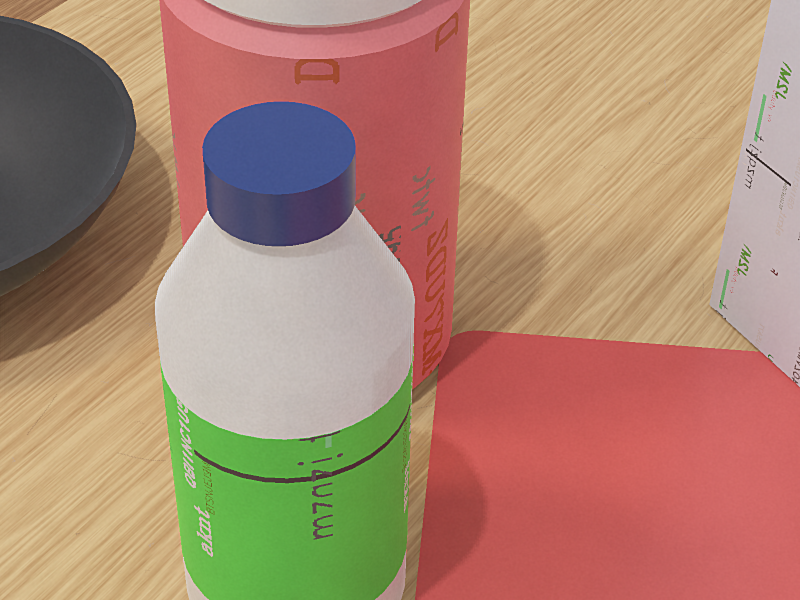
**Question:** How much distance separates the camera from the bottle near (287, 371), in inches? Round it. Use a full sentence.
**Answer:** The bottle near (287, 371) appears at a camera distance of 13 inches.

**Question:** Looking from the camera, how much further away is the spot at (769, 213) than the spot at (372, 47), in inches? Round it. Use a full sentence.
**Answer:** The spot at (769, 213) is more remote from the camera than the spot at (372, 47) by 3 inches.

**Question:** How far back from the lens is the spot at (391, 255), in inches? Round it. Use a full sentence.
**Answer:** The spot at (391, 255) is at a depth of 13 inches.

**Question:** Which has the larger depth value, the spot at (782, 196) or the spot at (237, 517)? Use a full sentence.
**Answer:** Between the spot at (782, 196) and the spot at (237, 517), the more distant from the lens is the spot at (782, 196).

